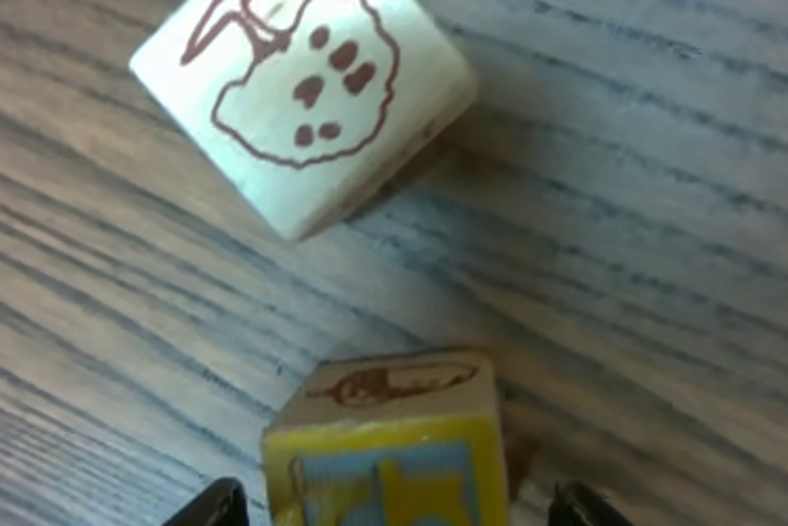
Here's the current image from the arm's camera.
Operator: How far must the arm move sideways so the gripper is aligned with the cube near <309, 76>, in centimetres? Tell me briefly.
Robot: Maybe 1.0 cm left.
Operator: The cube near <309, 76> relative to the end effector axis, up/down, as seen from the wrist camera, in centimetres? Answer in a sentence.
Robot: Shift 5.9 cm up to line up.
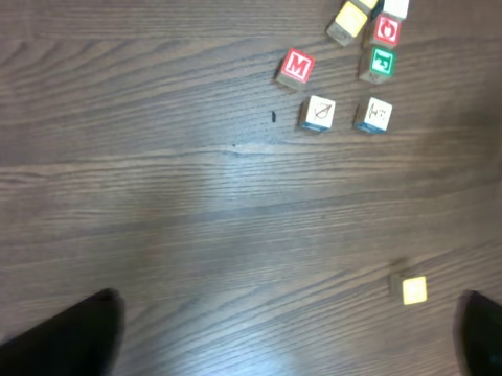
Operator: How far must the arm move sideways so the gripper is aligned with the block near <320, 106>, in centimetres? Tell me briefly.
Robot: Maybe 3.9 cm right.
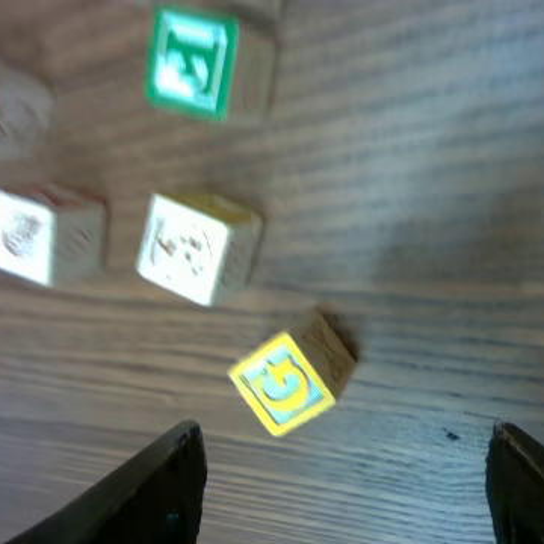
Operator: How far must the arm move sideways so the gripper is aligned with the white block near <43, 218>, in centimetres? Tell me briefly.
Robot: Maybe 11.1 cm left.
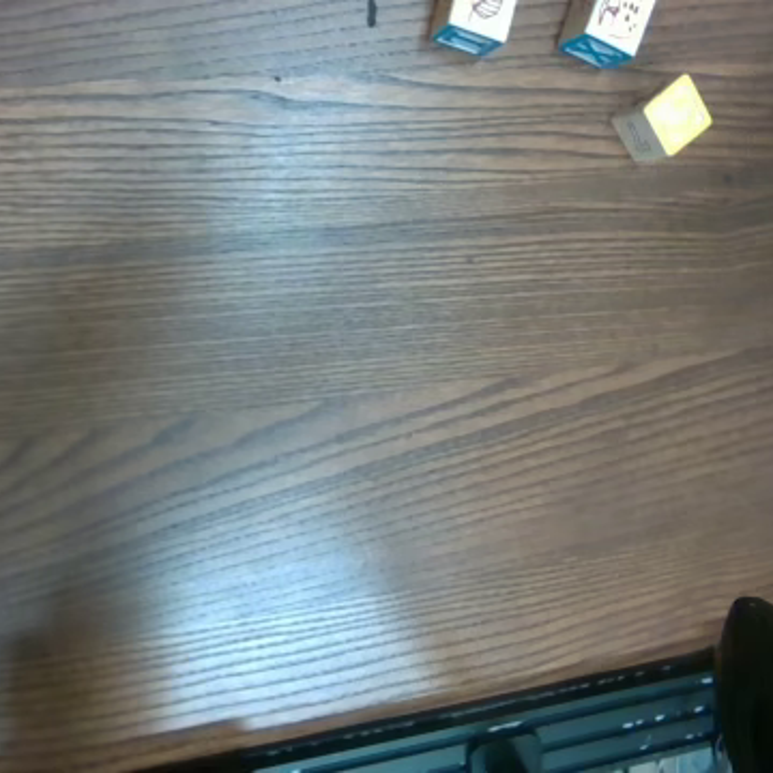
Operator: How far must the arm move sideways so the gripper is aligned with the blue-print block near <585, 46>, in centimetres? Tell me briefly.
Robot: Maybe 12.0 cm right.
